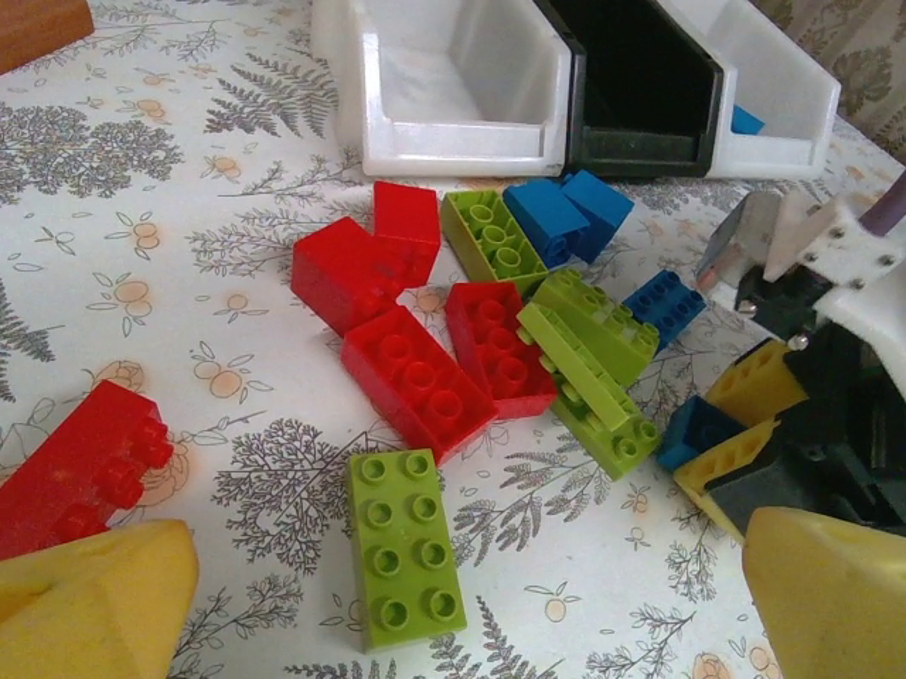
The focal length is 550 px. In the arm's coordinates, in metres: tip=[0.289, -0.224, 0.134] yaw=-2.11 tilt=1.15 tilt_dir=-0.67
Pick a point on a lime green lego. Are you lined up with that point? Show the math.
Lime green lego: pixel (411, 593)
Where the gripper would land if lowered vertically: (379, 648)
Offset right in the picture ≈ 0.009 m
Offset up in the picture ≈ 0.017 m
Picture right, in the arm's axes = (cos(yaw), sin(yaw)) = (cos(-2.11), sin(-2.11)) = (-0.513, -0.858)
Picture up, in the arm's axes = (-sin(yaw), cos(yaw)) = (0.858, -0.513)
Move = offset right * picture right + offset up * picture up = 0.009 * (-0.513, -0.858) + 0.017 * (0.858, -0.513) = (0.010, -0.016) m
Target = tip + move = (0.289, -0.224) + (0.010, -0.016) = (0.299, -0.240) m
Length of the move = sqrt(0.010^2 + (-0.016)^2) = 0.019 m
Lined up (within 0.02 m)? 0.019 < 0.02, so yes
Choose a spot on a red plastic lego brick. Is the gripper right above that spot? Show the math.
Red plastic lego brick: pixel (61, 498)
Where the gripper would land if lowered vertically: (379, 648)
Offset right in the picture ≈ -0.097 m
Offset up in the picture ≈ 0.032 m
Picture right, in the arm's axes = (cos(yaw), sin(yaw)) = (cos(-2.11), sin(-2.11)) = (-0.513, -0.858)
Picture up, in the arm's axes = (-sin(yaw), cos(yaw)) = (0.858, -0.513)
Move = offset right * picture right + offset up * picture up = -0.097 * (-0.513, -0.858) + 0.032 * (0.858, -0.513) = (0.077, 0.067) m
Target = tip + move = (0.289, -0.224) + (0.077, 0.067) = (0.366, -0.157) m
Length of the move = sqrt(0.077^2 + 0.067^2) = 0.102 m
Lined up (within 0.02 m)? 0.102 >= 0.02, so no
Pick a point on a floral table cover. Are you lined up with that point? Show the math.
Floral table cover: pixel (171, 154)
Where the gripper would land if lowered vertically: (379, 648)
Offset right in the picture ≈ -0.127 m
Offset up in the picture ≈ 0.227 m
Picture right, in the arm's axes = (cos(yaw), sin(yaw)) = (cos(-2.11), sin(-2.11)) = (-0.513, -0.858)
Picture up, in the arm's axes = (-sin(yaw), cos(yaw)) = (0.858, -0.513)
Move = offset right * picture right + offset up * picture up = -0.127 * (-0.513, -0.858) + 0.227 * (0.858, -0.513) = (0.260, -0.007) m
Target = tip + move = (0.289, -0.224) + (0.260, -0.007) = (0.549, -0.231) m
Length of the move = sqrt(0.260^2 + (-0.007)^2) = 0.260 m
Lined up (within 0.02 m)? 0.260 >= 0.02, so no
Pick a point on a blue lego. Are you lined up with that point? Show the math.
Blue lego: pixel (666, 304)
Where the gripper would land if lowered vertically: (379, 648)
Offset right in the picture ≈ 0.140 m
Offset up in the picture ≈ 0.169 m
Picture right, in the arm's axes = (cos(yaw), sin(yaw)) = (cos(-2.11), sin(-2.11)) = (-0.513, -0.858)
Picture up, in the arm's axes = (-sin(yaw), cos(yaw)) = (0.858, -0.513)
Move = offset right * picture right + offset up * picture up = 0.140 * (-0.513, -0.858) + 0.169 * (0.858, -0.513) = (0.073, -0.207) m
Target = tip + move = (0.289, -0.224) + (0.073, -0.207) = (0.362, -0.431) m
Length of the move = sqrt(0.073^2 + (-0.207)^2) = 0.219 m
Lined up (within 0.02 m)? 0.219 >= 0.02, so no
